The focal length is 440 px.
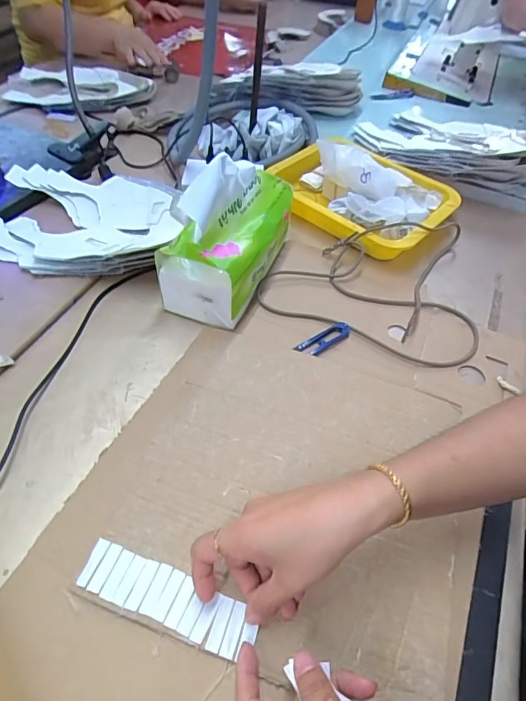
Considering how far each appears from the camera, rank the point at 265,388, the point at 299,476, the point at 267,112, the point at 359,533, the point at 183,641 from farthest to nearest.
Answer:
the point at 267,112, the point at 265,388, the point at 299,476, the point at 183,641, the point at 359,533

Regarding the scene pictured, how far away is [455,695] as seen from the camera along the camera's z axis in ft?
1.00

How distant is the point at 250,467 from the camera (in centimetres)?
40.6

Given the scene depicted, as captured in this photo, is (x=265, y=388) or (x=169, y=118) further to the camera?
(x=169, y=118)

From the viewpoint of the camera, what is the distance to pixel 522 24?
2.727 ft

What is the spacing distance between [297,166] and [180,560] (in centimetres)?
59.3

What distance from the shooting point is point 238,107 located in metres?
0.83

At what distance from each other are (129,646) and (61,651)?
47mm

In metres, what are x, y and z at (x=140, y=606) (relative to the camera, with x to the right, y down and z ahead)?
(-0.092, 0.192, 0.330)

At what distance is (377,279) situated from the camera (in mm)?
594

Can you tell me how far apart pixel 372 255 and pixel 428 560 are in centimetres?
39.4

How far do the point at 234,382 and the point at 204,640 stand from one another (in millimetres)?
229

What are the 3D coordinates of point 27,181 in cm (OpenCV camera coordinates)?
(-32.9, -23.7, 62.2)

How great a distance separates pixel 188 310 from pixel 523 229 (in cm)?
54.1

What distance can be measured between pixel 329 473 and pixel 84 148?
0.61 metres

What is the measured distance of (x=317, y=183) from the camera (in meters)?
0.71

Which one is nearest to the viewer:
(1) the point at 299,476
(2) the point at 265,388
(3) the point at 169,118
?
(1) the point at 299,476

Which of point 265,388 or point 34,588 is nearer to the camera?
point 34,588

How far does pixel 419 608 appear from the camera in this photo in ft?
1.12

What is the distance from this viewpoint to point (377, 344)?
0.52 meters

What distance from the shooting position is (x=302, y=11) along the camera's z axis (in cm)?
135.0

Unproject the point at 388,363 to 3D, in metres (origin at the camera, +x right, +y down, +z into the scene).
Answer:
(0.142, 0.014, 0.502)

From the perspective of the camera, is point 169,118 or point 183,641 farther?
point 169,118
